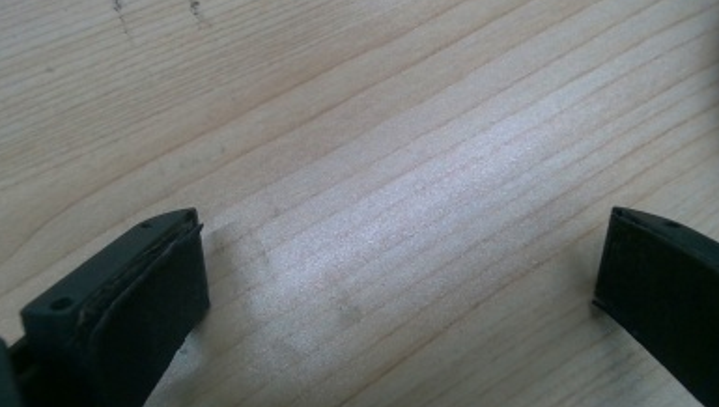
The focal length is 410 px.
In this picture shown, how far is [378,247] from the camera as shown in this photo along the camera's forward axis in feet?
0.329

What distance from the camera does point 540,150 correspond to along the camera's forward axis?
0.352 feet

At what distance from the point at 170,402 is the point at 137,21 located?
0.106m

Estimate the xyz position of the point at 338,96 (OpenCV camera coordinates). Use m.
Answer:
(-0.006, -0.030, 0.112)

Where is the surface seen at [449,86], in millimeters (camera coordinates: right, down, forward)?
(25, -33, 113)

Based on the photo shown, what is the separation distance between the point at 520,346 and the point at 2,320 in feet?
0.401

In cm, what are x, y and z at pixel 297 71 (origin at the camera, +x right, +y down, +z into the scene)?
(-1.7, -3.7, 11.5)

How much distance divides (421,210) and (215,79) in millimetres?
68

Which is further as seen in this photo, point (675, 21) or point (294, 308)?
point (675, 21)

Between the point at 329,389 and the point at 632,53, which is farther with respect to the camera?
the point at 632,53

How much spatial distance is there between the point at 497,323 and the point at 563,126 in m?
0.056

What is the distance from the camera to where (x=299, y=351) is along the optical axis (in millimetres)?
93

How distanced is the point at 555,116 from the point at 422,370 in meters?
0.075

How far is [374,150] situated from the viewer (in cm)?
10.8

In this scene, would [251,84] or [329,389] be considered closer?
[329,389]

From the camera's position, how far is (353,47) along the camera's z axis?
117 millimetres

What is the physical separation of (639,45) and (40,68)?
17.4 centimetres

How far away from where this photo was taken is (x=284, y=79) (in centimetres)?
11.4

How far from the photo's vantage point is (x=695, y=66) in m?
0.115

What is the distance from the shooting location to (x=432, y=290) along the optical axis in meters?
0.097

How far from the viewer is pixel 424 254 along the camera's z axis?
0.100 m
